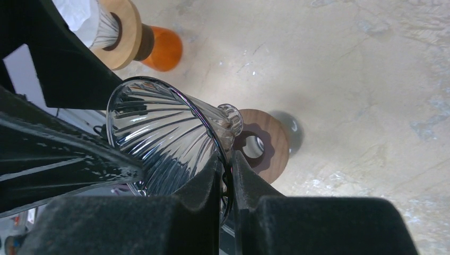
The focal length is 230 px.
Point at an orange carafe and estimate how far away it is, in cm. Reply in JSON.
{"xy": [163, 59], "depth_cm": 45.5}
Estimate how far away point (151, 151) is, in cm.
18.2
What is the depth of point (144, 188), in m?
0.18
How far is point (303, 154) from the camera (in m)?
0.40
